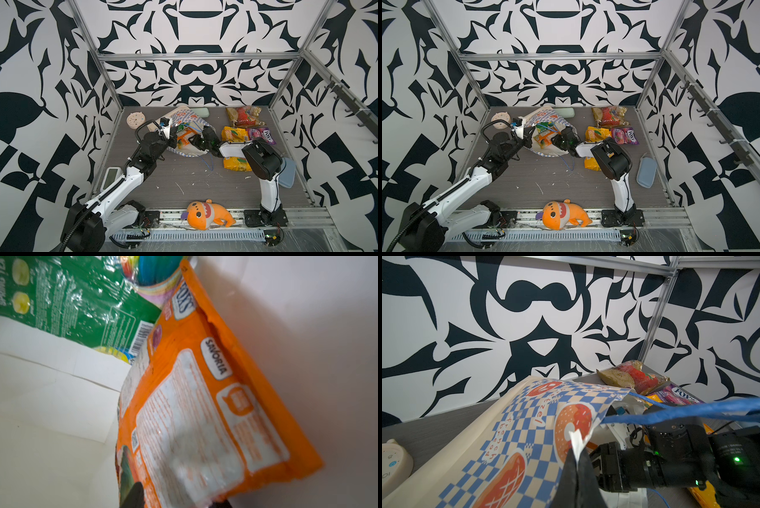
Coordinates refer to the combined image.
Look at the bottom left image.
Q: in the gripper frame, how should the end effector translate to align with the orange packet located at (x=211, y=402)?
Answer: 1.6 cm right, 4.3 cm up
